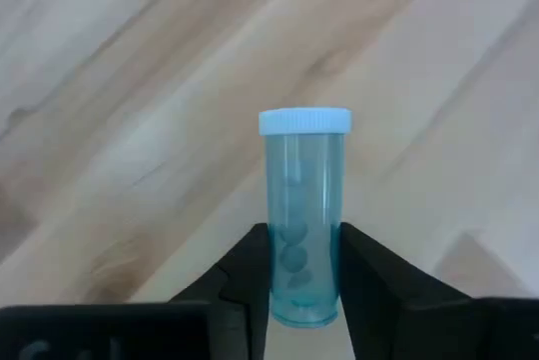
> Next: overall length of the light-blue vial near (302, 131). Give it in cm. Answer in a sentence.
I'd put the light-blue vial near (302, 131) at 6.1 centimetres.
> Edge to edge, how wide is the light-blue vial near (302, 131)? Give it in cm. Tell me briefly.
Roughly 2.1 centimetres.
> What distance is the light-blue vial near (302, 131) from the camera at? Give it in cm. Tell me briefly.
8.5 centimetres.
